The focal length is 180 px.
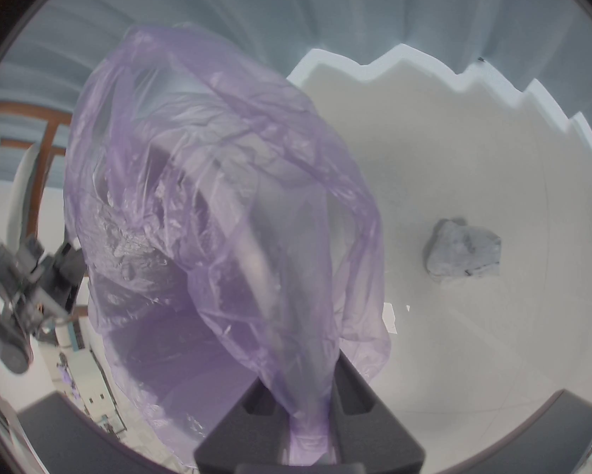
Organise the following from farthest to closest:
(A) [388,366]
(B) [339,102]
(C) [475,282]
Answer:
1. (B) [339,102]
2. (A) [388,366]
3. (C) [475,282]

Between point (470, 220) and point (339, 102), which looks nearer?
point (470, 220)

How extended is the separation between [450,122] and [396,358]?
0.45m

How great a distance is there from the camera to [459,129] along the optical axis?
9.32 inches

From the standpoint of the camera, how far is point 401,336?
0.854 ft

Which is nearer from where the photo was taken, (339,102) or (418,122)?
(418,122)

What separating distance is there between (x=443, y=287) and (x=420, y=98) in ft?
1.19

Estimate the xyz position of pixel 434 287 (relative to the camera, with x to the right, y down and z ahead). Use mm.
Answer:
(230, 81, 248)

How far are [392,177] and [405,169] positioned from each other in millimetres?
28

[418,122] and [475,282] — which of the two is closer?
[475,282]

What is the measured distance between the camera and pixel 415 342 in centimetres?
25.0

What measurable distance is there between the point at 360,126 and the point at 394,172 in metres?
0.11

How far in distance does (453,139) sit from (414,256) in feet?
0.76

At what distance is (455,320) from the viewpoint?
0.23 m

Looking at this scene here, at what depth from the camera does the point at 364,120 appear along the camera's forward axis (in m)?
0.31

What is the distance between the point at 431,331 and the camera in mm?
241

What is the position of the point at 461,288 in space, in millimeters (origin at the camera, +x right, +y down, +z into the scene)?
(277, 83, 229)

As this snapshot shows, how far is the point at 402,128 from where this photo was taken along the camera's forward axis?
0.28 metres

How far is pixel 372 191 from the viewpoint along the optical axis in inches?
11.71

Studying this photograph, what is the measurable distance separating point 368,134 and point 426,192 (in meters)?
0.15

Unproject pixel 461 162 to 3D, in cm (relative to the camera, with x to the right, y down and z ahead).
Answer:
(28.7, -13.7, 23.7)

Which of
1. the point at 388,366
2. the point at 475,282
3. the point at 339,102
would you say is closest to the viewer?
the point at 475,282

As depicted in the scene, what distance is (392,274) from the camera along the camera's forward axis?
27.7cm
